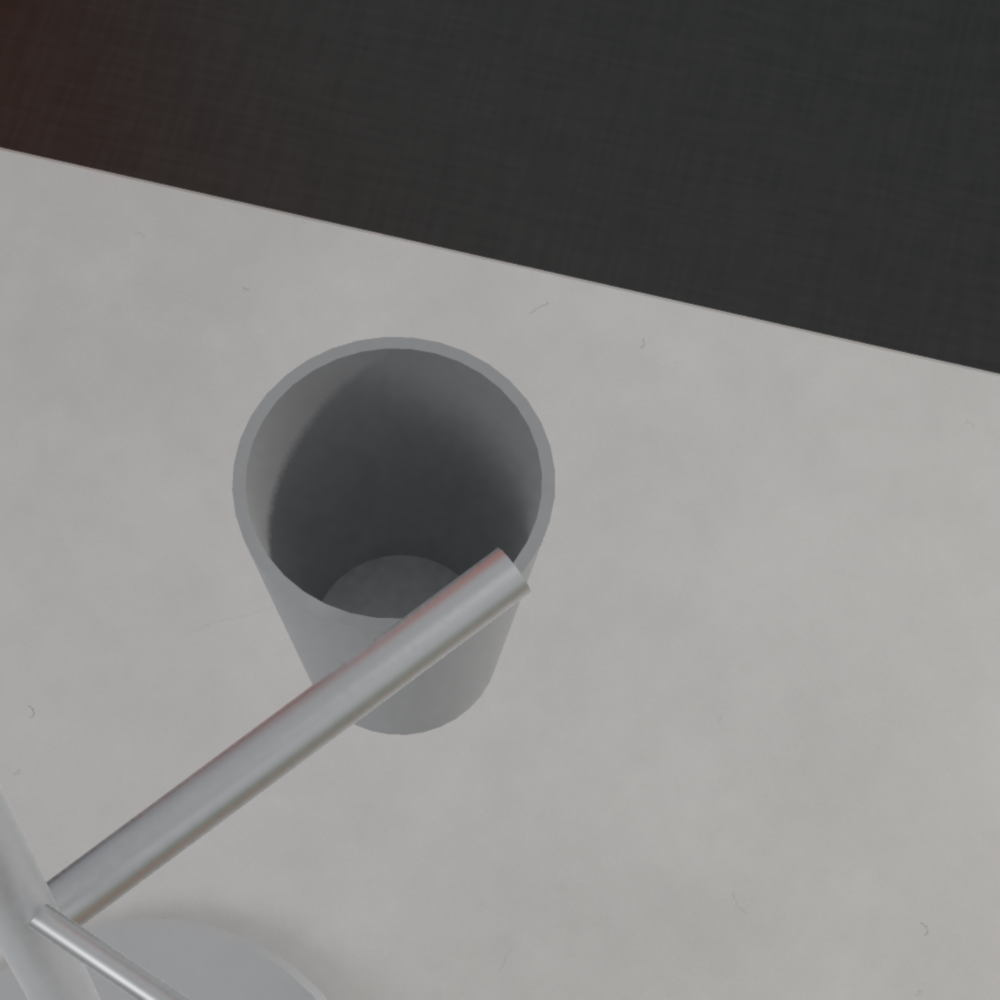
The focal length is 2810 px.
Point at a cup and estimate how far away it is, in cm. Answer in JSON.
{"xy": [391, 505], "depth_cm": 70.9}
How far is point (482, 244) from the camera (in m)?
1.688
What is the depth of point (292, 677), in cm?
89.4
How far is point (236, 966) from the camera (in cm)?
84.2
